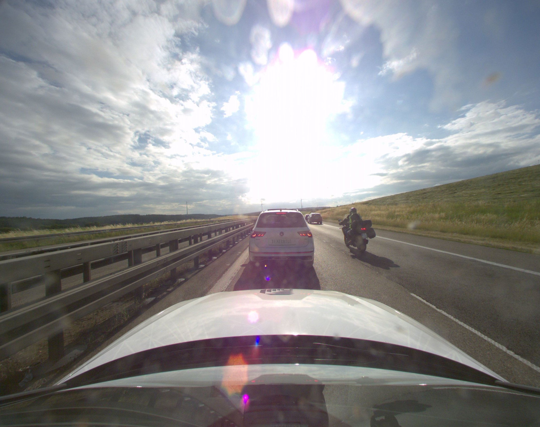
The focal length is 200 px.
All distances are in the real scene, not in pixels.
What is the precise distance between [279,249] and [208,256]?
410 cm

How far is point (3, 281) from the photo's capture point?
18.9 ft

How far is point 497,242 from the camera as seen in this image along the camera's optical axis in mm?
10008

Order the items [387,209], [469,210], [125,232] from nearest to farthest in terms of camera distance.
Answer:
[125,232]
[469,210]
[387,209]

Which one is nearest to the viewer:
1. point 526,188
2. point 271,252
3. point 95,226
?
point 271,252

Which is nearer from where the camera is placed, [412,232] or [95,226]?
[412,232]

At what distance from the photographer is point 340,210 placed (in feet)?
205

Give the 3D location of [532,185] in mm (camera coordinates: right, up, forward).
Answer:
(38783, 3956, 30301)

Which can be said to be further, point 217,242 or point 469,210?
point 469,210

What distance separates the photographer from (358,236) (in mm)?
7272

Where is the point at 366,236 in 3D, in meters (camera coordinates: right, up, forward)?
(3.35, -0.87, 7.30)

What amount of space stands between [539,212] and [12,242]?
37.1 metres

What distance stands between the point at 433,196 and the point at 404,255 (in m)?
51.2

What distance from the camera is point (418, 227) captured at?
17.8 metres

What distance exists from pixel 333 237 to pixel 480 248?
6292 mm

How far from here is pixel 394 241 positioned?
1060cm

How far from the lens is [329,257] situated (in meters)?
6.86

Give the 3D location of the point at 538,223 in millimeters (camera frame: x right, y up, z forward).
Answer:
(16478, -700, 12598)

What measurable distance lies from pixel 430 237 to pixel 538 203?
61.5 ft

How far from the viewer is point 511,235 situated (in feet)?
35.8

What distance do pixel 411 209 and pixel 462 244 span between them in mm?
25015

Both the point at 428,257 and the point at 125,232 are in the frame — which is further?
the point at 125,232

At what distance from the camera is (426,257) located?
6.71 metres
